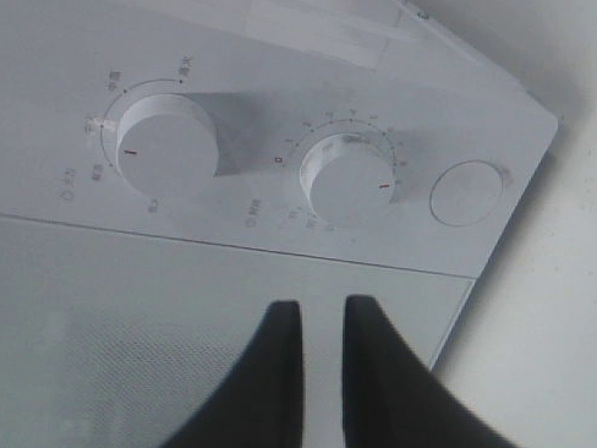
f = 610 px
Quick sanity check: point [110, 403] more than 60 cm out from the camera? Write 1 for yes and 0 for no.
0

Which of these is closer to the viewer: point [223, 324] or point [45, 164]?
Point [45, 164] is nearer.

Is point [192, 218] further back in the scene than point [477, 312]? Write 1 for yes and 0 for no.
0

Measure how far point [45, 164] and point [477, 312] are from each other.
Roughly 22.1 cm.

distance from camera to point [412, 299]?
Somewhere near 31.0 cm.

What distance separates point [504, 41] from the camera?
The depth is 33.7 cm.

